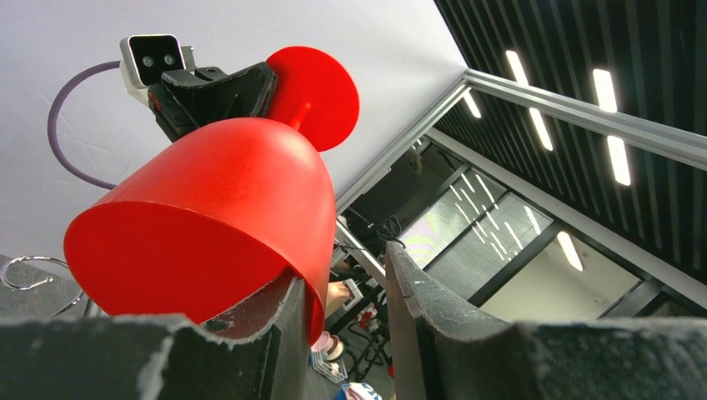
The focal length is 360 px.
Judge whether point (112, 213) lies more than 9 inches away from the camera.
nope
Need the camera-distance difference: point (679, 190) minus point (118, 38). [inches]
68.4 inches
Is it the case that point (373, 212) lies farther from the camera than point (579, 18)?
nope
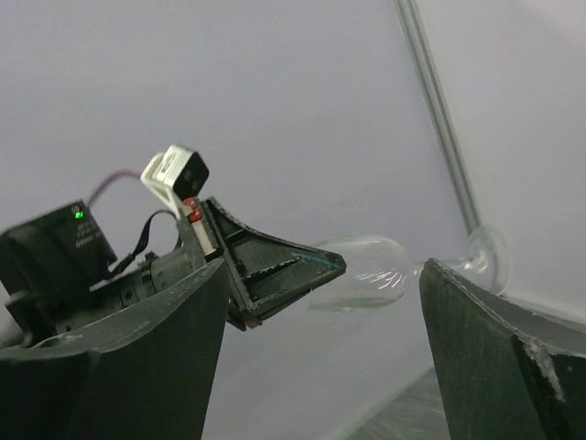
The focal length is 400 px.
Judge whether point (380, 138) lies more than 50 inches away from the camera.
nope
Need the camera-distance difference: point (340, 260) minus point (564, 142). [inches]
-13.1 inches
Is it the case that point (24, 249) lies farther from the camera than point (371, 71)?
nope
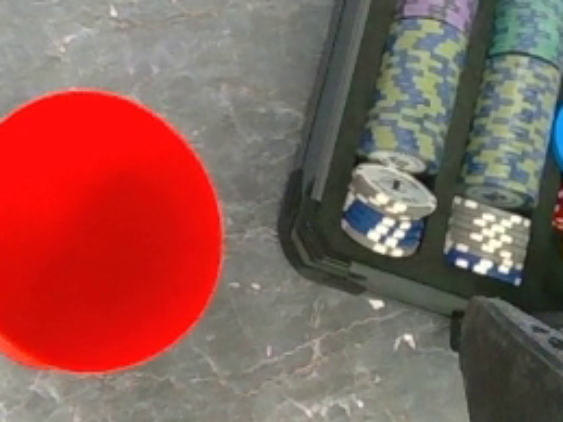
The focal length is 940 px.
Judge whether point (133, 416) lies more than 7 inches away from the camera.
yep
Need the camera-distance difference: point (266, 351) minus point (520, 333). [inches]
13.0 inches
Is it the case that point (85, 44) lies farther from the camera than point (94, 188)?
yep
